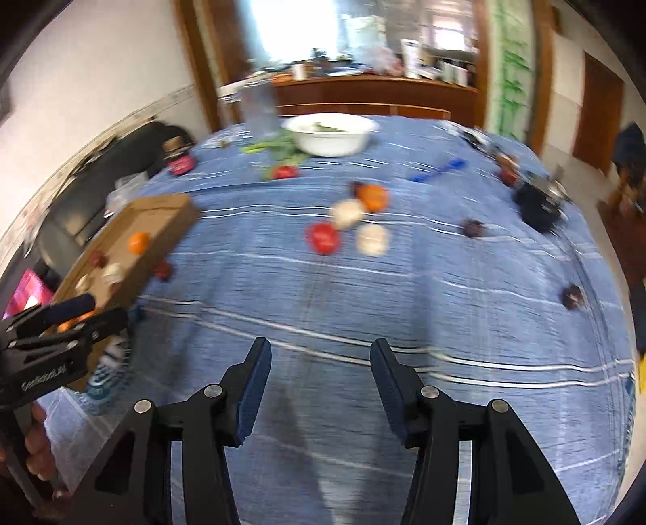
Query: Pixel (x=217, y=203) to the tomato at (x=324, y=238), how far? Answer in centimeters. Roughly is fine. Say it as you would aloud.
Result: twenty-one centimetres
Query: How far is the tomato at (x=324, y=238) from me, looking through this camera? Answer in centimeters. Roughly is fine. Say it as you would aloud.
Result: twenty-three centimetres
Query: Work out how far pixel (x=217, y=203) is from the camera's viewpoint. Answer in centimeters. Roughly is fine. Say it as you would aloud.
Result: thirty-four centimetres
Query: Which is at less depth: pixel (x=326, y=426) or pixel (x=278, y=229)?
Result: pixel (x=326, y=426)
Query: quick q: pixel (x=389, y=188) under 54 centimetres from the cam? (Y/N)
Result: Y
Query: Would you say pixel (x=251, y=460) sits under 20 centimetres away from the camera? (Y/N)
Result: Y
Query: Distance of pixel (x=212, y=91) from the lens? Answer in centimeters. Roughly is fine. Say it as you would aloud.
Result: one hundred twelve centimetres
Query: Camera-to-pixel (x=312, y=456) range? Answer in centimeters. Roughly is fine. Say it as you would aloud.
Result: thirteen centimetres
